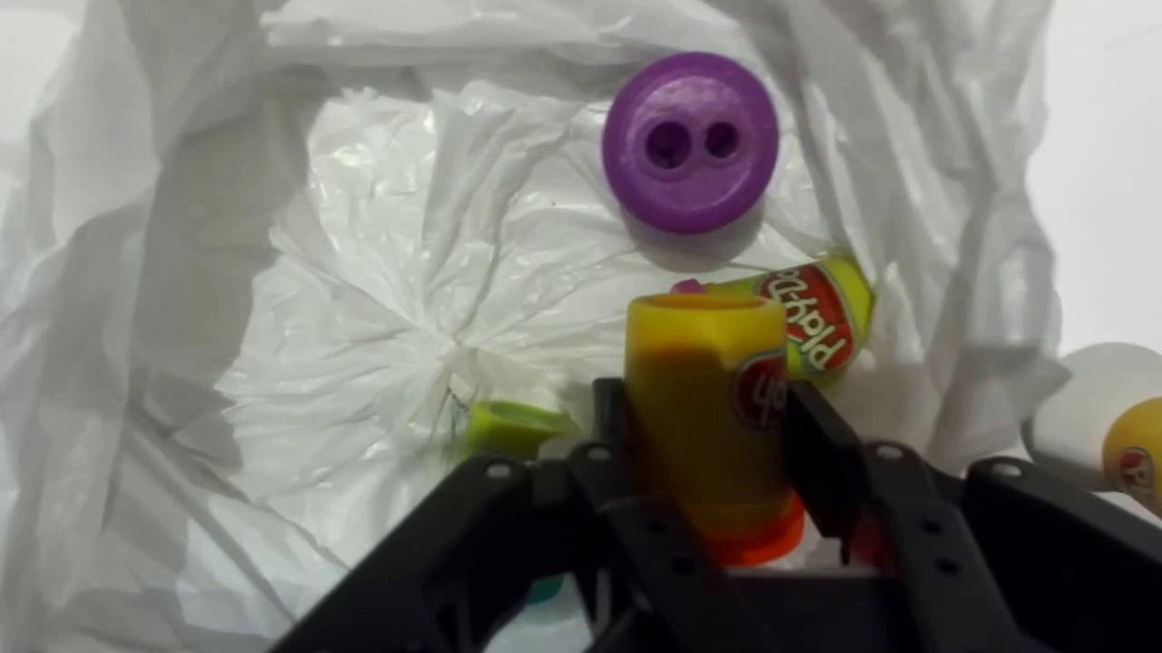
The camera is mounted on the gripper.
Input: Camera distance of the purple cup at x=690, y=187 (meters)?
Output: 0.168 m
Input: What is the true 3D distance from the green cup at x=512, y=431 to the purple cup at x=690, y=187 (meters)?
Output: 0.093 m
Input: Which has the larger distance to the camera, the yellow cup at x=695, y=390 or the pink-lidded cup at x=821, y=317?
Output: the pink-lidded cup
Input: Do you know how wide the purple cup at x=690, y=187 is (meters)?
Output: 0.044 m
